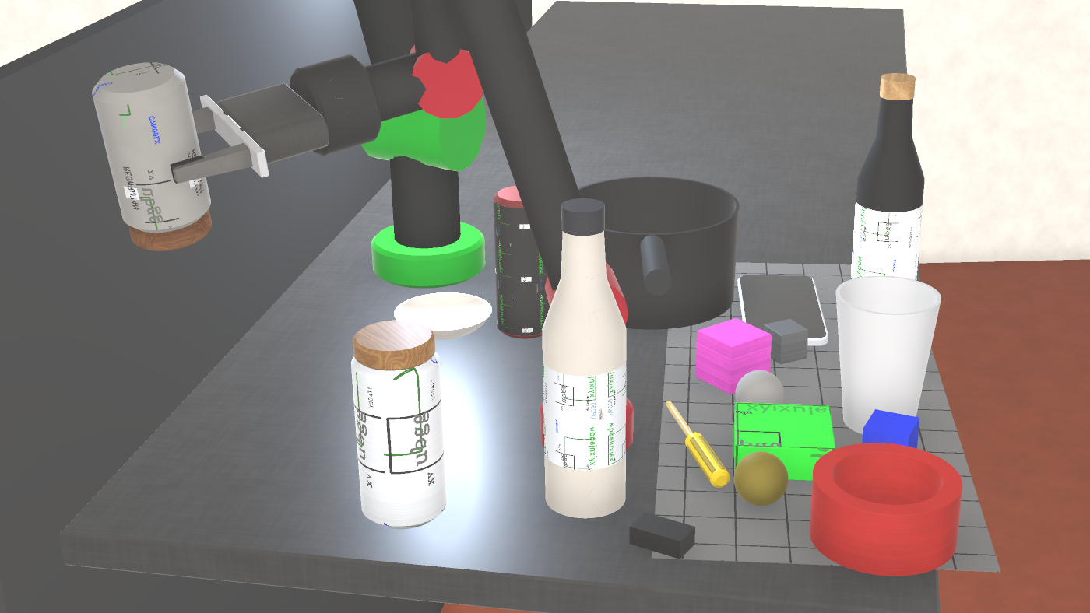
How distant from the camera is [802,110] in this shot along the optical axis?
83.11 inches

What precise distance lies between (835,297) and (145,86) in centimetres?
72.6

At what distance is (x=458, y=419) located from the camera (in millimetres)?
1271

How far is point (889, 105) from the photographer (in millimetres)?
1359

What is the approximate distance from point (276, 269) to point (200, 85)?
27.8cm

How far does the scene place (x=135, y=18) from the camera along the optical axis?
128.8 centimetres

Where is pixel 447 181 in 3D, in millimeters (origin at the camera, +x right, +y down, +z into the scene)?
(-97, -124, 1526)

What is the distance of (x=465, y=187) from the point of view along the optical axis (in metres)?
1.831

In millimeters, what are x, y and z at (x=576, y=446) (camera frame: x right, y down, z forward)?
(23, 101, 1099)

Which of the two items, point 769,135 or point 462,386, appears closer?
point 462,386

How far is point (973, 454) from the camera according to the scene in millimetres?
2894

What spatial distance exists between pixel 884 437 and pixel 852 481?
0.223ft

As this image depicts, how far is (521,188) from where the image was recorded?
112.9 centimetres

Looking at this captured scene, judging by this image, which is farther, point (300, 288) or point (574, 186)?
point (300, 288)

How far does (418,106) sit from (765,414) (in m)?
0.361

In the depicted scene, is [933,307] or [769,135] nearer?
[933,307]

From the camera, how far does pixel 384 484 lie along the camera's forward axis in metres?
1.092
